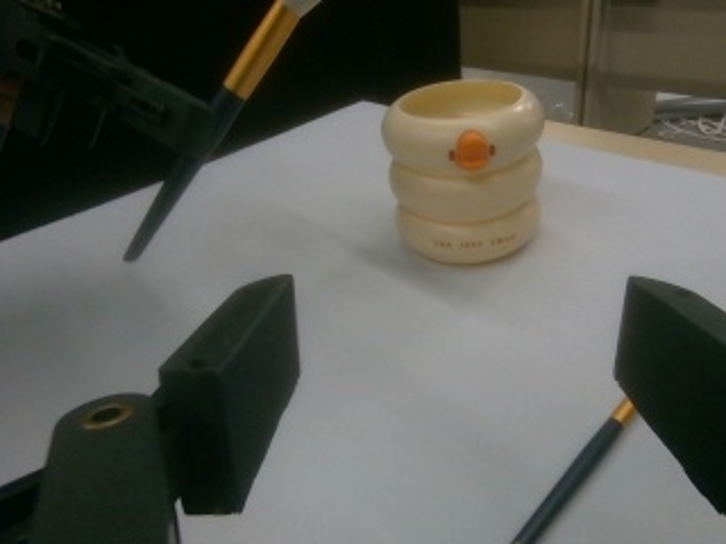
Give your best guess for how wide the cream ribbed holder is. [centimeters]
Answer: 9.5
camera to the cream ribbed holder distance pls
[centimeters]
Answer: 27.6
